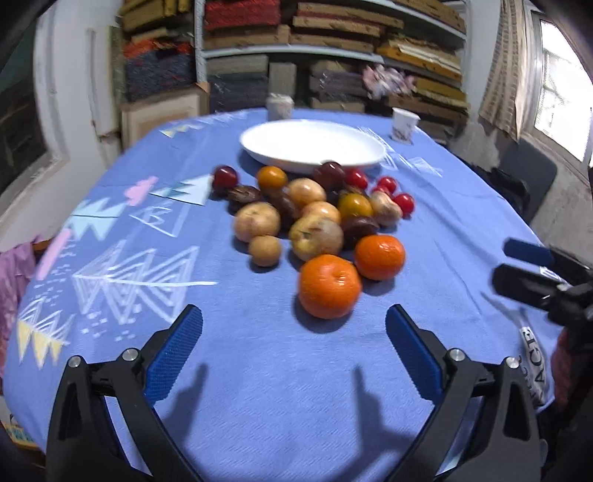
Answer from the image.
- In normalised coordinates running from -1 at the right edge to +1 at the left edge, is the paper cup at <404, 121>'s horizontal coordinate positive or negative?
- Negative.
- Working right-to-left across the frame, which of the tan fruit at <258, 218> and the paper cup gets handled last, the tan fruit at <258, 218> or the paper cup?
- The tan fruit.
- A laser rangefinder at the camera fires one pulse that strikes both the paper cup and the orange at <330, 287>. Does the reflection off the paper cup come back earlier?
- No.
